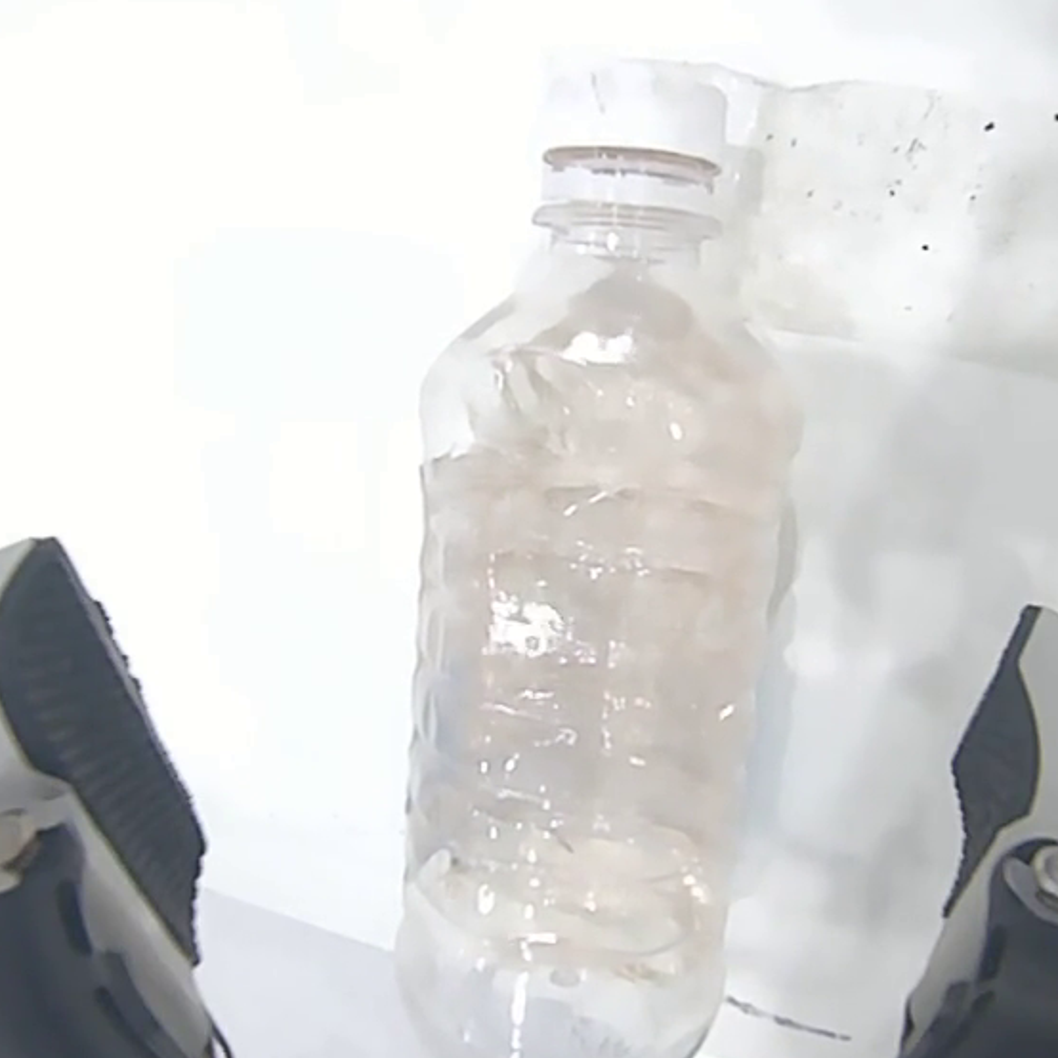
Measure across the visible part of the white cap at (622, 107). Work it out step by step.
Physical span: about 2.8 cm
Edges: (546, 101), (725, 117)
Span in the image = sqrt((725 - 546)^2 + (117 - 101)^2) = 180 px
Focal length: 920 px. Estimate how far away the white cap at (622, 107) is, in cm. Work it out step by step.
Depth = focal length * physical span / span in the image = 920 * 2.8 / 180 = 14.3 cm
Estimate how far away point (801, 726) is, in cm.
20.2
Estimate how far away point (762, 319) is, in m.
0.181
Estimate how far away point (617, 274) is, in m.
0.142
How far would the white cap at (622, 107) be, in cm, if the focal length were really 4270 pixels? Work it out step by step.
Depth = focal length * physical span / span in the image = 4270 * 2.8 / 180 = 66.4 cm
